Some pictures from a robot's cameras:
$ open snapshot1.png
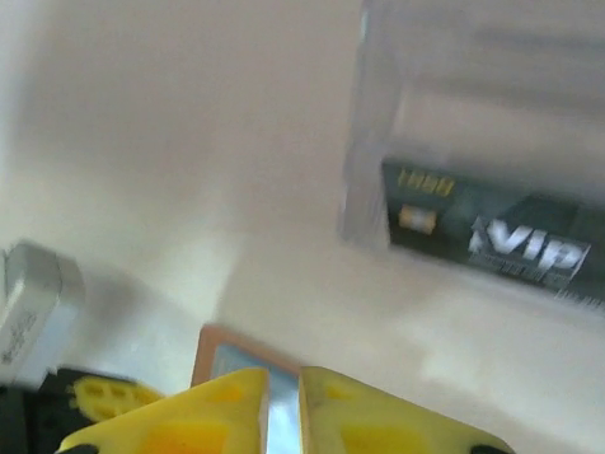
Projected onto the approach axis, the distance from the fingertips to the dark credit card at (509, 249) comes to 6.0 centimetres.
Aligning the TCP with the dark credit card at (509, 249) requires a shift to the right.
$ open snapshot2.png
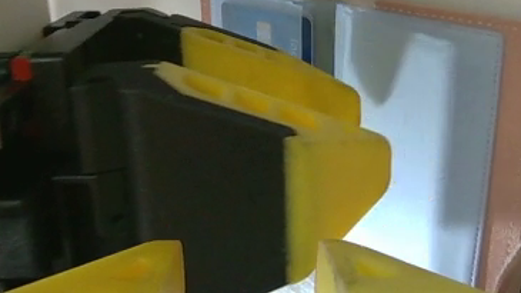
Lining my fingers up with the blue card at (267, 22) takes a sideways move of 0.7 centimetres to the right.
